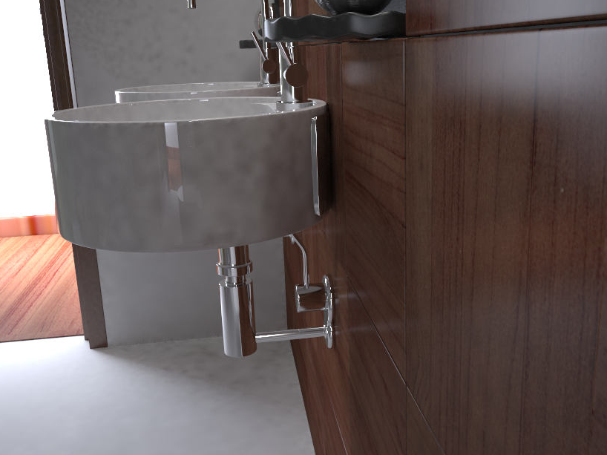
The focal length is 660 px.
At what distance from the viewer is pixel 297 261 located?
1673 millimetres

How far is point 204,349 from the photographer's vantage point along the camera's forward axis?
2.19m

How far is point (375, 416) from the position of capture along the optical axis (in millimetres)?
790

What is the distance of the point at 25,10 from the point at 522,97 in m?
3.59

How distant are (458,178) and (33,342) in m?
2.18

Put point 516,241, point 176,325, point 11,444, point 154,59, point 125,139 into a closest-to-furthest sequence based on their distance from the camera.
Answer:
point 516,241 → point 125,139 → point 11,444 → point 154,59 → point 176,325

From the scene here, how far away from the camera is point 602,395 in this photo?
0.27 m

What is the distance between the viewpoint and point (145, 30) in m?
2.00

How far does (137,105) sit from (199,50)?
94 cm

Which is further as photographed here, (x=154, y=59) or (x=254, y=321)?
(x=154, y=59)

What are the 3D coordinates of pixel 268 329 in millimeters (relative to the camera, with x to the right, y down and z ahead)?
(-122, 355, 2296)

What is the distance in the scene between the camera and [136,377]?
79.7 inches

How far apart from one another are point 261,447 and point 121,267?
0.84 meters

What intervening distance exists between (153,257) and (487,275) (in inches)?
74.3

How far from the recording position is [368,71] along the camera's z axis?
69cm

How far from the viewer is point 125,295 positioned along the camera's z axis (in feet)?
7.24

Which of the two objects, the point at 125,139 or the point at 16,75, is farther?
the point at 16,75

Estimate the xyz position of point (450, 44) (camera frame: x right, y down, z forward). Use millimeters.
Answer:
(98, -121, 431)

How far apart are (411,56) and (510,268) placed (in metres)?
0.23

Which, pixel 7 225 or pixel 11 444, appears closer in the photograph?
pixel 11 444

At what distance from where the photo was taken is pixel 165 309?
88.0 inches

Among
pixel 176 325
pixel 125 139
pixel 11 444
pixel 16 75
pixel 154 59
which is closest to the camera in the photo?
pixel 125 139

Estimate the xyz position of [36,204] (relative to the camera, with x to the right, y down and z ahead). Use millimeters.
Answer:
(-1458, -127, 3659)
